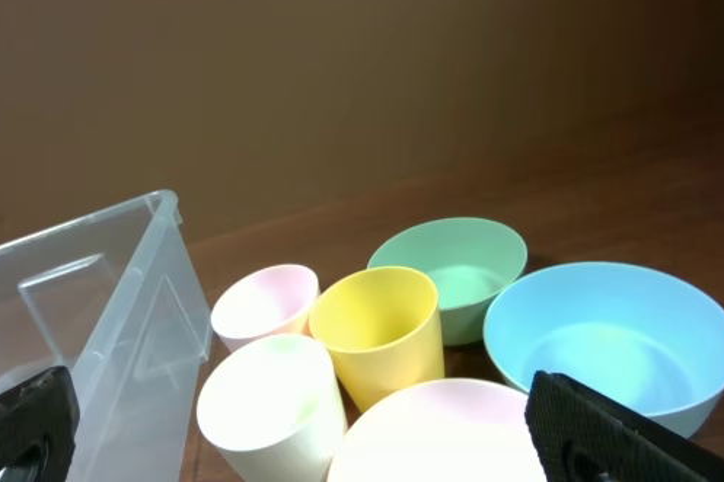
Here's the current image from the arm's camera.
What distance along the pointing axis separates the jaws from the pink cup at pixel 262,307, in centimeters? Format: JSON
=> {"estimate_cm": 22.2}
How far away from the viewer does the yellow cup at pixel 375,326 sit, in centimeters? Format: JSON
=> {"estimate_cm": 31.8}
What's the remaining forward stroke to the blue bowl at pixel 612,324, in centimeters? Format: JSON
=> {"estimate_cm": 17.9}
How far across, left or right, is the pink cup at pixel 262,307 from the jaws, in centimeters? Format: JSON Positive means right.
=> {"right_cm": -4.0}
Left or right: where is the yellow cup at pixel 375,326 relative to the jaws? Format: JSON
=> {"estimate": "right"}
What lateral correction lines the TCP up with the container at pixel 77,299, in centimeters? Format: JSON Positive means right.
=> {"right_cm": -22.8}
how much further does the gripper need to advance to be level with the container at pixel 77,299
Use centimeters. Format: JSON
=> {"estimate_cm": 30.3}
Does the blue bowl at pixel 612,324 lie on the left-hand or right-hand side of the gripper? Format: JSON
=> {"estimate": "right"}
